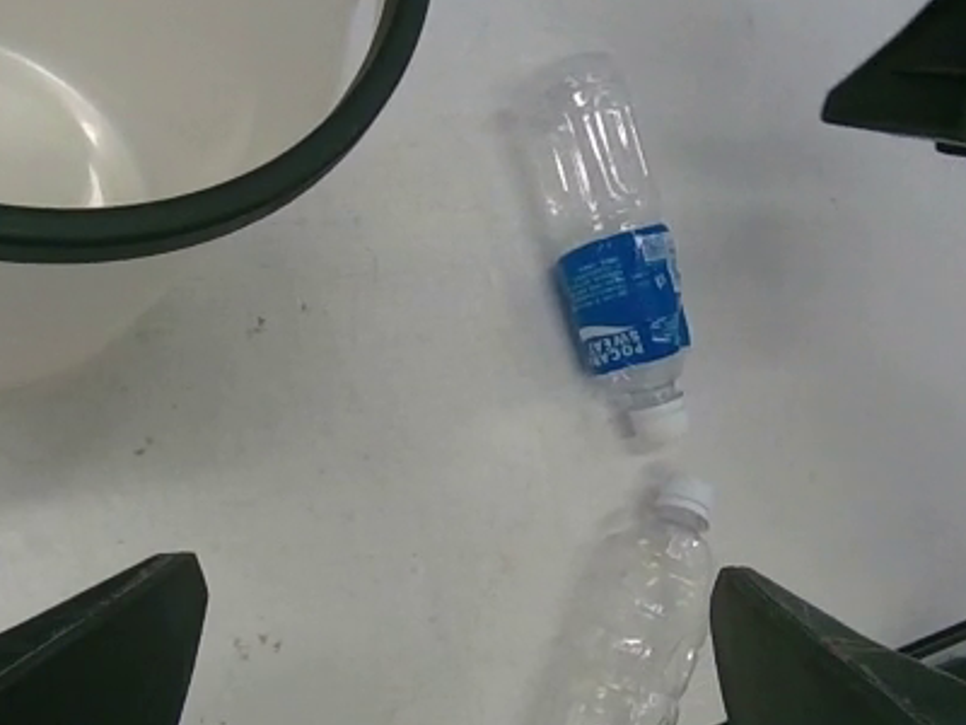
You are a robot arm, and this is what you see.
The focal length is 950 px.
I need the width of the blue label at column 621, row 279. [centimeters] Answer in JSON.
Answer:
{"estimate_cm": 5.9}
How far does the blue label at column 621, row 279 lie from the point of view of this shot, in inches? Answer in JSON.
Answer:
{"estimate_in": 19.7}
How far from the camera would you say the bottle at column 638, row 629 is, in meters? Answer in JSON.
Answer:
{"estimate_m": 0.531}
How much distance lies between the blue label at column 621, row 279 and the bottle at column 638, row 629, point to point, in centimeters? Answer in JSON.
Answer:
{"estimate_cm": 19.2}
